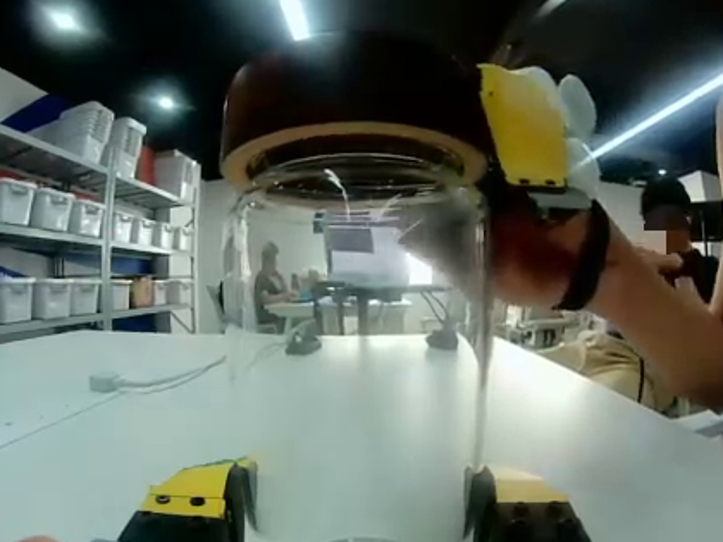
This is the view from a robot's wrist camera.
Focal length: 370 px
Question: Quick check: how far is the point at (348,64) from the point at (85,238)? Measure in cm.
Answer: 259.6 cm

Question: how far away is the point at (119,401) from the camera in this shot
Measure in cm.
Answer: 31.4 cm

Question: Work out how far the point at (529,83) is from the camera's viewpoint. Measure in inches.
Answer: 3.8 in

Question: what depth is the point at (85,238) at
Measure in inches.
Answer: 75.4 in

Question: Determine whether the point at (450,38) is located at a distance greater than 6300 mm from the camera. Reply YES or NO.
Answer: NO

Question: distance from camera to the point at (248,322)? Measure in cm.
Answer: 9.3 cm

